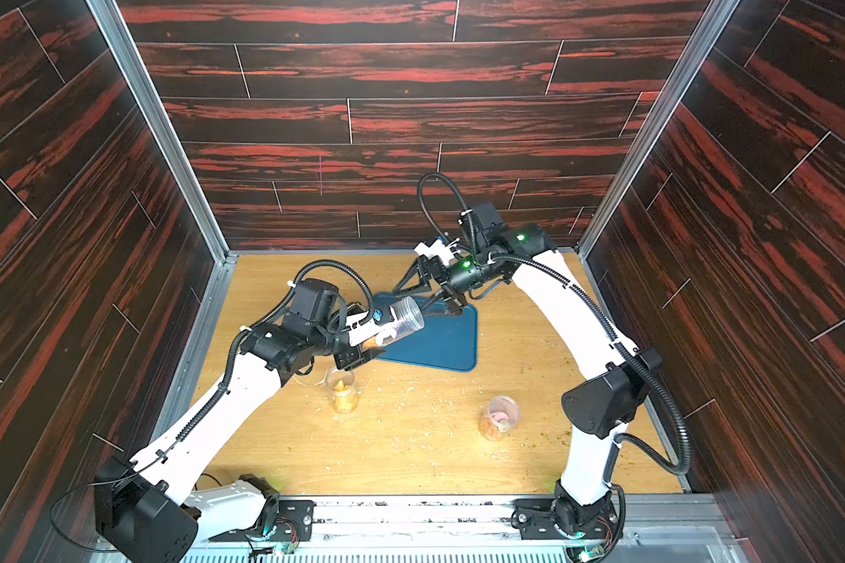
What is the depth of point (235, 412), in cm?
50.5
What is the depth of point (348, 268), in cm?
56.1
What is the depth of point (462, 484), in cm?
80.1
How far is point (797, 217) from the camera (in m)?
0.603
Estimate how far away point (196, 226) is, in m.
1.133
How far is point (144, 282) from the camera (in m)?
0.868
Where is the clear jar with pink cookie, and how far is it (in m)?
(502, 418), 0.837 m
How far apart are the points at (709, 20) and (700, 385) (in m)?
0.735
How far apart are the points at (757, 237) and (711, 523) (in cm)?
56.8
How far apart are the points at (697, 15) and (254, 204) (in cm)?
110.4
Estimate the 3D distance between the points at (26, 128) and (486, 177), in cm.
94.0
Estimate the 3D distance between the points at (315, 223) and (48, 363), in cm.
72.1
